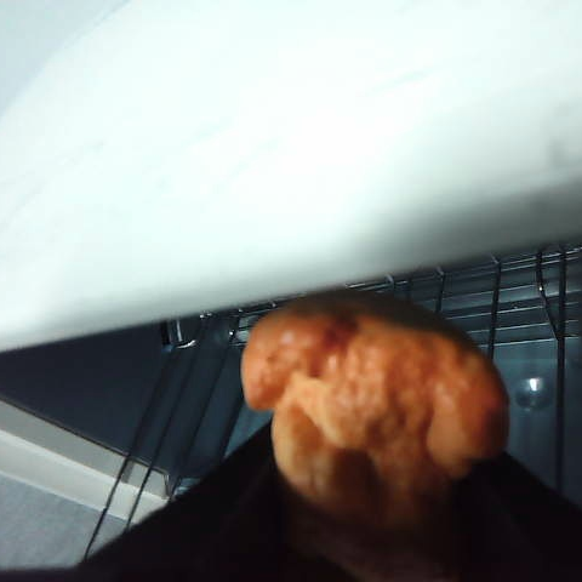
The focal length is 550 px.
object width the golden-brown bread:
1.4 inches.
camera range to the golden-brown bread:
3.2 inches.
